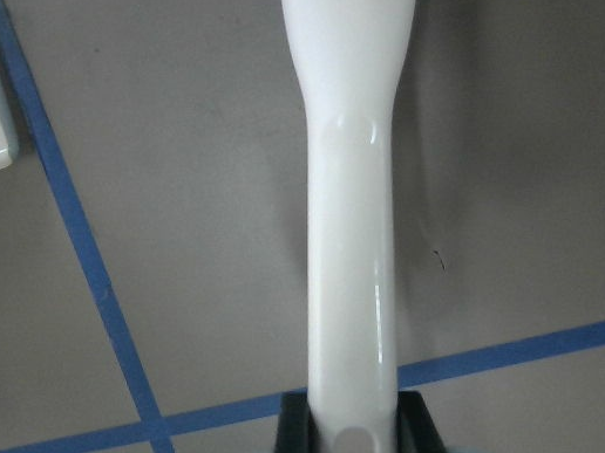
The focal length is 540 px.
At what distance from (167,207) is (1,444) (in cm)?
14.4

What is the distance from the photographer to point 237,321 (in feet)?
0.743

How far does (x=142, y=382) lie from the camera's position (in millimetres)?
238

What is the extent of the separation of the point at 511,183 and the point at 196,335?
141 mm

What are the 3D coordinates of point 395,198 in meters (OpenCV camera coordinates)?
(0.036, -0.011, 0.207)

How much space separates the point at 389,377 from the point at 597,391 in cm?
12.1

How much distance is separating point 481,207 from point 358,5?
0.311 feet

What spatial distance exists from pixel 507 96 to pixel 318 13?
0.276 feet

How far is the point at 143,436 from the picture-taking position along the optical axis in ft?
0.801

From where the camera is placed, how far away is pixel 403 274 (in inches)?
8.37

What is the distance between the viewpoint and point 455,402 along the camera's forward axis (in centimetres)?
22.1

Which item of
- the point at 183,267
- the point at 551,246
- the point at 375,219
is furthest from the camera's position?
the point at 183,267

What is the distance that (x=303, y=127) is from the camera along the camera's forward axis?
20.6 centimetres

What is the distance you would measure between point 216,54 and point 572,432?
0.206 m

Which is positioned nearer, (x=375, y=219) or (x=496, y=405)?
(x=375, y=219)

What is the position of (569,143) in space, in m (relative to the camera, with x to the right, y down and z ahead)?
(0.097, -0.030, 0.194)

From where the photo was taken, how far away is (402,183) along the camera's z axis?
0.673ft

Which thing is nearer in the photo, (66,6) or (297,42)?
(297,42)

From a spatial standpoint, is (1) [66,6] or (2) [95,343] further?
(2) [95,343]

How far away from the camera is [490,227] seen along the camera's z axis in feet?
0.670

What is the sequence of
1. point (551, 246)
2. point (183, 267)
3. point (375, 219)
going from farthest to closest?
point (183, 267)
point (551, 246)
point (375, 219)

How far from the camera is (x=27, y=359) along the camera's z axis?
9.61 inches

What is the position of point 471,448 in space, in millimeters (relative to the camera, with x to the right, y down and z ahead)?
(70, 93, 224)
